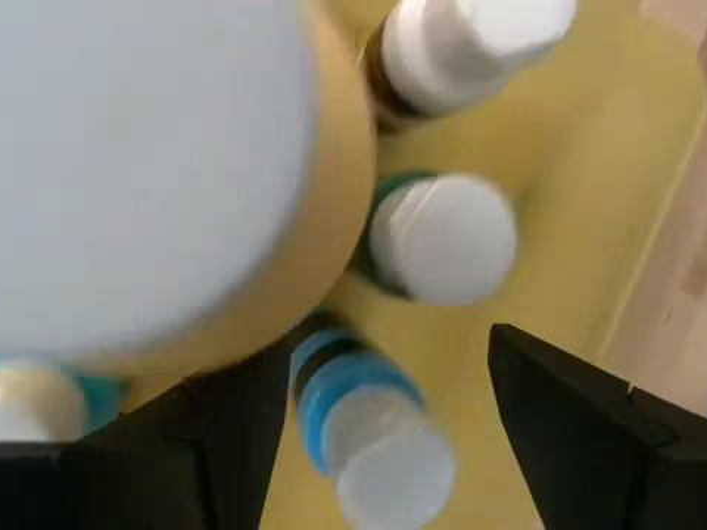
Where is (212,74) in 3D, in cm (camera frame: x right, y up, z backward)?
(-1.4, 1.9, -4.8)

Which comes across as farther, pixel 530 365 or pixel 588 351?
pixel 588 351

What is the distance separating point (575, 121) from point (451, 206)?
15.0 cm

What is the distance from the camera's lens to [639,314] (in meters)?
0.235

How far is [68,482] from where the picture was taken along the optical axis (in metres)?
0.035

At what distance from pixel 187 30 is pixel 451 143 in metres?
0.166

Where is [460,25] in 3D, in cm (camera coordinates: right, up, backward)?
(2.2, 4.9, -9.7)

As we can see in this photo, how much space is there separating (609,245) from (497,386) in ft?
0.529

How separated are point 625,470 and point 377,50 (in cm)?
11.9

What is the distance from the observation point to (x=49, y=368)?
0.306 feet

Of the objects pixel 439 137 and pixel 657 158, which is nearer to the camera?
pixel 439 137

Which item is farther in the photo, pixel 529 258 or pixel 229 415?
pixel 529 258

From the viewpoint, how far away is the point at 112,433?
6.0 centimetres

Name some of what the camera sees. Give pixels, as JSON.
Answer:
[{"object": "larger yellowish bottle", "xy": [64, 161]}]

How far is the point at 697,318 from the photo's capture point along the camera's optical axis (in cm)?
24.5

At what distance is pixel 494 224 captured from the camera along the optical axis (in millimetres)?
99

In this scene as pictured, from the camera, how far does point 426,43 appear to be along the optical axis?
0.362ft

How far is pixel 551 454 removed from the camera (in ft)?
0.258
